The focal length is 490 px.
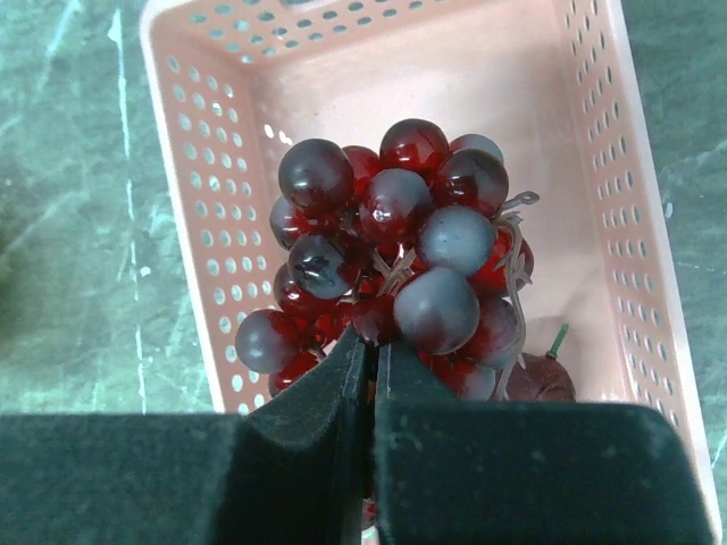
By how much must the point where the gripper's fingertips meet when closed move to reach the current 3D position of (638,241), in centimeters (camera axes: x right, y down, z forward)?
(11.3, -3.1, 5.3)

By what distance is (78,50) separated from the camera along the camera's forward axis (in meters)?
0.350

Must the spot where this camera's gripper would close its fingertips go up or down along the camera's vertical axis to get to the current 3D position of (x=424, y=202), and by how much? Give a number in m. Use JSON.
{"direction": "up", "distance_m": 0.036}

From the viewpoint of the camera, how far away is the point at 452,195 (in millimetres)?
127

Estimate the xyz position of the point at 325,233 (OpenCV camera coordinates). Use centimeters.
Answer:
(-1.0, -1.0, 13.2)

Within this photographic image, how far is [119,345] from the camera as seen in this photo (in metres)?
0.356

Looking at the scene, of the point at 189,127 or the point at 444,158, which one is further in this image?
the point at 189,127

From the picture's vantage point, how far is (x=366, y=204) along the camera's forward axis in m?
0.127

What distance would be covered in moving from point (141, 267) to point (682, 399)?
32.5cm

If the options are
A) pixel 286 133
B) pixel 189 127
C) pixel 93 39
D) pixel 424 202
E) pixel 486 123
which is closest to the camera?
pixel 424 202

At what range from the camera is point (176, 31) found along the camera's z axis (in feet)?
0.819

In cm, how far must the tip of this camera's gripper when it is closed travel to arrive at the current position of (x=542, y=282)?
15.9

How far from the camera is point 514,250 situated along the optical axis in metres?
0.128

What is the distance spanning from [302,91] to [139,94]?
0.386 ft

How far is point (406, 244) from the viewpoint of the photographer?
0.130m

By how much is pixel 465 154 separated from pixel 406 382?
65mm

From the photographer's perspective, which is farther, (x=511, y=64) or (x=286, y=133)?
(x=286, y=133)

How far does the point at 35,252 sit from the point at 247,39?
0.228 metres

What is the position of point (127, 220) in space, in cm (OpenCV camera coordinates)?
(-16.0, -3.5, 34.8)

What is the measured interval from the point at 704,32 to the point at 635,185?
12.9cm

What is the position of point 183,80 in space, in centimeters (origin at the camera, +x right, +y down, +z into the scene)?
(-9.1, -9.8, 25.6)

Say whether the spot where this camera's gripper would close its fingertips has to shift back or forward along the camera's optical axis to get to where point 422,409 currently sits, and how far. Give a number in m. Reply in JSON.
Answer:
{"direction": "back", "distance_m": 0.116}

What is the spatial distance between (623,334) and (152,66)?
0.275 metres

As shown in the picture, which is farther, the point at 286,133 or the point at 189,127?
the point at 286,133

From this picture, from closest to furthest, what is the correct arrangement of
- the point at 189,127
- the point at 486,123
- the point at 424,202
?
1. the point at 424,202
2. the point at 189,127
3. the point at 486,123

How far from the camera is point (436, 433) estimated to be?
3.2 centimetres

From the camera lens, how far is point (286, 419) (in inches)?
3.01
